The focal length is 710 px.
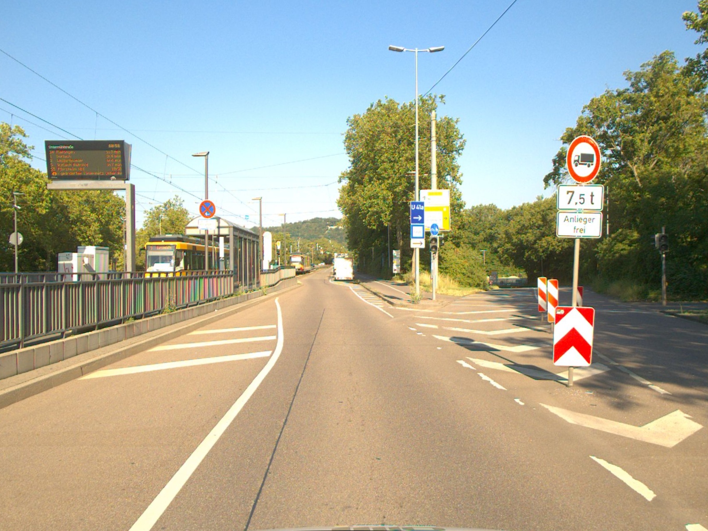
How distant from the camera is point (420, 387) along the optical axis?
32.8 feet

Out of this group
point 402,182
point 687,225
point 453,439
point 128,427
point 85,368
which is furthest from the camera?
point 402,182

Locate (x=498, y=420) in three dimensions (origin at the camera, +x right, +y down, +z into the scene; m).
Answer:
(1.57, 1.60, 7.77)

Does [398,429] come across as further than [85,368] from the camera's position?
No

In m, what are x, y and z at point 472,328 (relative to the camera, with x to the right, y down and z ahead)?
(3.40, 1.72, 20.47)

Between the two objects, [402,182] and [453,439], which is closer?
[453,439]

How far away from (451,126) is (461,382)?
54211mm

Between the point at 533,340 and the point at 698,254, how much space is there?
72.5 ft

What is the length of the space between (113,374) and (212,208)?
13.0m

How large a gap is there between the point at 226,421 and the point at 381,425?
166 cm

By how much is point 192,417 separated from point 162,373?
3.54 m

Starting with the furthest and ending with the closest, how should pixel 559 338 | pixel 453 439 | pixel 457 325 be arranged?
pixel 457 325, pixel 559 338, pixel 453 439

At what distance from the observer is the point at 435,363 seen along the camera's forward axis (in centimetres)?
1268

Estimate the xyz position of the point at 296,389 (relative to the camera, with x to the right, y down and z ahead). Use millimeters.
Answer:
(-781, 1606, 9754)

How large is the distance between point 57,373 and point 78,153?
20.4 ft

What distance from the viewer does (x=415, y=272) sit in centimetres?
6354

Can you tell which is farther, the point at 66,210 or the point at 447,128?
the point at 66,210

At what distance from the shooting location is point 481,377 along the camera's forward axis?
10841 millimetres

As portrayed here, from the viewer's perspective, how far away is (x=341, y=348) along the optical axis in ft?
48.7

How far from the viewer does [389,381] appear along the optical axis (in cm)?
1058

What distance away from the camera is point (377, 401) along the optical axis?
351 inches

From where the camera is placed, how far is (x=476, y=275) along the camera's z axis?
77087 millimetres

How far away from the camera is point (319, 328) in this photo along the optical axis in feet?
66.9
